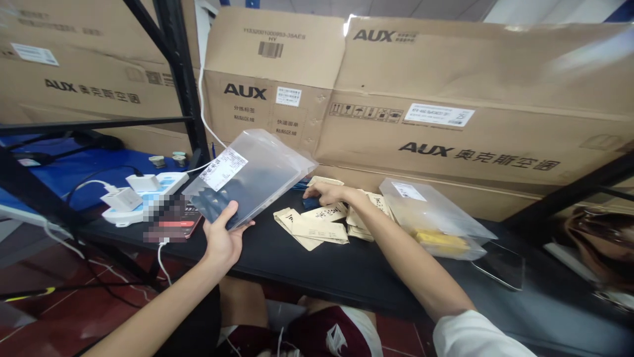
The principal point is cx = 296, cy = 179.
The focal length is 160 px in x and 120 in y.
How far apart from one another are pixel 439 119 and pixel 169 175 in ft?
2.562

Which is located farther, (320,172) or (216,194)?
(320,172)

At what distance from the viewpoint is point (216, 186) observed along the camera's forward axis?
29.4 centimetres

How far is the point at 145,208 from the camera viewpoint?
0.345 metres

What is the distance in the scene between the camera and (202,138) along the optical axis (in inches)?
21.56

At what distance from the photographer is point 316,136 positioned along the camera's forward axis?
0.477m

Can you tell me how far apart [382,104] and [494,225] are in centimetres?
73.5

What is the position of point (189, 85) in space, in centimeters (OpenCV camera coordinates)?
(-29.7, -34.4, 43.2)

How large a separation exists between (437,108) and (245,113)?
1.665 ft

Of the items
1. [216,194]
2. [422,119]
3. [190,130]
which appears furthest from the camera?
[190,130]

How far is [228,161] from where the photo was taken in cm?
28.5

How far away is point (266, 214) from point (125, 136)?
2.815 feet

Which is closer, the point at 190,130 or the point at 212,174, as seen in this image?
the point at 212,174

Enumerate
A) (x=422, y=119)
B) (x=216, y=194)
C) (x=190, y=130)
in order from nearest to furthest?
1. (x=216, y=194)
2. (x=422, y=119)
3. (x=190, y=130)

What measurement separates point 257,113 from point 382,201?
0.516 metres

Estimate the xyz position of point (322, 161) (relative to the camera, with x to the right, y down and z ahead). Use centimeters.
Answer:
(8.8, -8.0, 52.4)

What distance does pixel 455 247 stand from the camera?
1.137ft

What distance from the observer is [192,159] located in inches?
23.29

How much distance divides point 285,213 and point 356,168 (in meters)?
0.309

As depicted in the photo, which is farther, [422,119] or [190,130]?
[190,130]

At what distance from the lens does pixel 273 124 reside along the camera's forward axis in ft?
1.559

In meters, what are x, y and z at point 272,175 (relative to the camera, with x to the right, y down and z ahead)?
(-0.039, -0.009, 0.259)

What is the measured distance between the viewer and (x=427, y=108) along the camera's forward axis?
1.263 ft
